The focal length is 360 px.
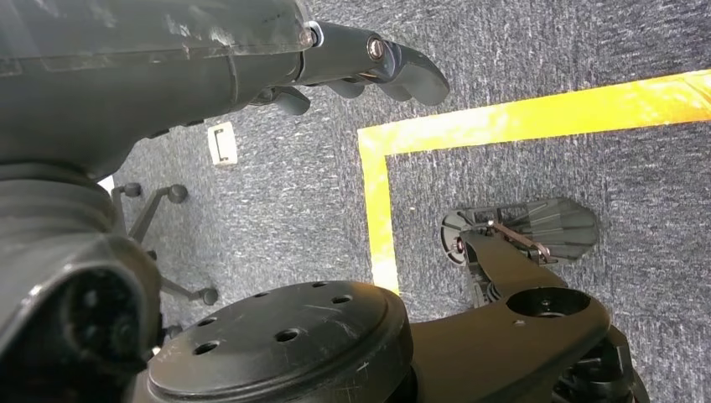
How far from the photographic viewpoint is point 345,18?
0.715 meters

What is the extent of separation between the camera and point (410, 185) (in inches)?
26.31

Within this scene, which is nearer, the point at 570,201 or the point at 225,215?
the point at 570,201

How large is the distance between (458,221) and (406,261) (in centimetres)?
14.7

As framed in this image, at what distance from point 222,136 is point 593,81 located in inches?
35.47

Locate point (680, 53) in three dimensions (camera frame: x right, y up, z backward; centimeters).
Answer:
(38.0, 17.0, -42.0)

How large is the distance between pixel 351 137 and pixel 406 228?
8.61 inches

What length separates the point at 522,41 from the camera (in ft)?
1.708

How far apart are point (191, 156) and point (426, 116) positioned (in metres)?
0.843

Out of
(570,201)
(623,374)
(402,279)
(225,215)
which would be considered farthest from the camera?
(225,215)

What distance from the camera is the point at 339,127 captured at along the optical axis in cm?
76.2

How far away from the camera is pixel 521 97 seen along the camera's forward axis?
528mm

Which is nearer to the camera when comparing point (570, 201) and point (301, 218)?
point (570, 201)

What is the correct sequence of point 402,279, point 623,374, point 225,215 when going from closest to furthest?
1. point 623,374
2. point 402,279
3. point 225,215

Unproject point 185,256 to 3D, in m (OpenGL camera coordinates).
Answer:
(-0.592, -0.200, -1.250)

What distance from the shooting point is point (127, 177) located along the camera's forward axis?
4.975 feet

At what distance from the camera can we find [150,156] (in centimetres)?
135.4

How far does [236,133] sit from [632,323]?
3.081ft

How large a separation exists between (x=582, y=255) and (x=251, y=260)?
82.4cm

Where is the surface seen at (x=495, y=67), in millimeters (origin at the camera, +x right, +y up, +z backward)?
(212, 199, -546)

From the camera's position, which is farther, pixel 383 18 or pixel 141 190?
pixel 141 190

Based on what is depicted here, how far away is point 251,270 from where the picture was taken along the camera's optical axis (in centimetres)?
104.4

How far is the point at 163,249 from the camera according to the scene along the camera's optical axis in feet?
4.367
